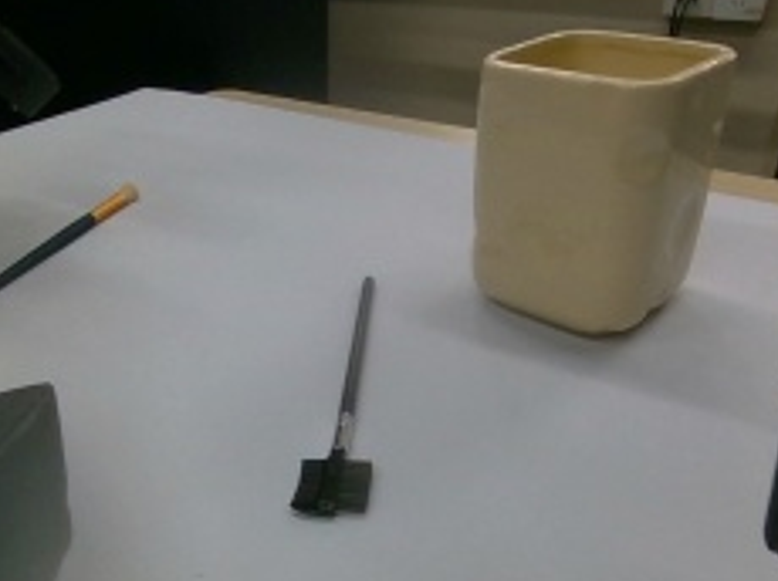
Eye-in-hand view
Q1. To get the cup sliding away from the black brush at (343, 396), which side of it do I hit, left or right, camera view?
A1. left

Q2. Suppose the frame gets spun around a half turn. Would the cup then be to the left or right of the black brush at (343, 396)?
A2. left

Q3. Would the gold-banded brush at (49, 244) lead if the cup and the gold-banded brush at (49, 244) got reeled in toward the camera together?
A3. no

Q4. Would shoving the gold-banded brush at (49, 244) leftward bring it closer to the middle of the picture?
A4. no

Q5. With +z pointing forward from the camera, does the gold-banded brush at (49, 244) have the lesser z coordinate compared with the black brush at (343, 396)?
A5. no

Q6. Left or right: which direction should I push the gold-banded brush at (49, 244) to widen its gap from the photo's centre line?
A6. left

